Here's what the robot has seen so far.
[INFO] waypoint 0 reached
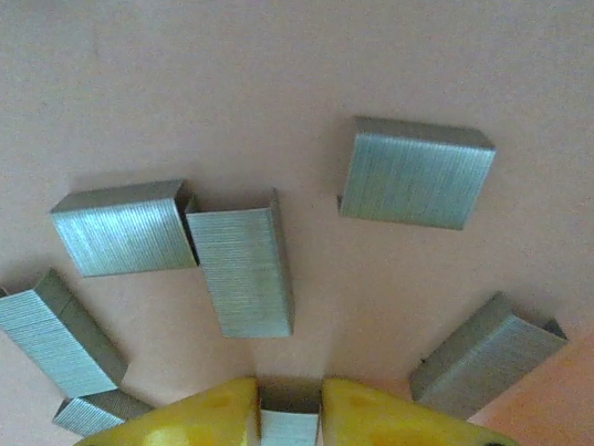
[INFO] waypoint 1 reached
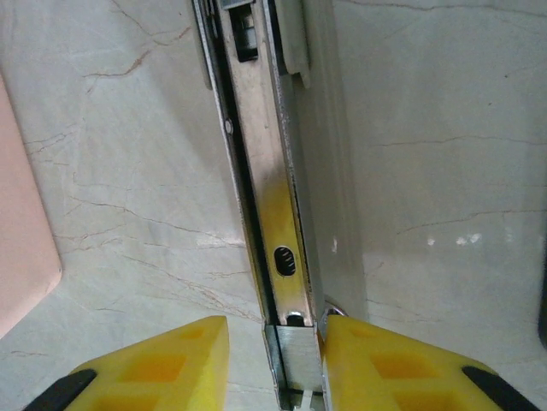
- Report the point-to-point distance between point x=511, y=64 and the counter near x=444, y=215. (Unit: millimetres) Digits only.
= 42
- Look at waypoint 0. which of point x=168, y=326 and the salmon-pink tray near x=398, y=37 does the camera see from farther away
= point x=168, y=326
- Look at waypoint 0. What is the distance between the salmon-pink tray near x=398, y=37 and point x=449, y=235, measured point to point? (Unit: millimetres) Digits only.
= 31
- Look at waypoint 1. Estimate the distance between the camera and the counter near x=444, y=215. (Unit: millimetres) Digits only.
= 100
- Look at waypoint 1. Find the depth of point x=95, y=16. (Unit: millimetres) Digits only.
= 107
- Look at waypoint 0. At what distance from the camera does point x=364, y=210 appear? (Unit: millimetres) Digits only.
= 60
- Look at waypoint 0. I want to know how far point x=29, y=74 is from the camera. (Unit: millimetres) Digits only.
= 56
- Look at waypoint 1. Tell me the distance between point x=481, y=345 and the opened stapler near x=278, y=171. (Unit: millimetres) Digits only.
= 96
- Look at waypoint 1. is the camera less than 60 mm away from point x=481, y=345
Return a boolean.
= false
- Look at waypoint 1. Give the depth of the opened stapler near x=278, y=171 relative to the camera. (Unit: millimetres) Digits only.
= 77
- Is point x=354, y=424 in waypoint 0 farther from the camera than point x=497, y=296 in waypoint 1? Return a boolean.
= false
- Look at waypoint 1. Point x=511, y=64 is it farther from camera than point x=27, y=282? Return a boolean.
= false
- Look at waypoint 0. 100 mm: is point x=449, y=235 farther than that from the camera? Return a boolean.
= false
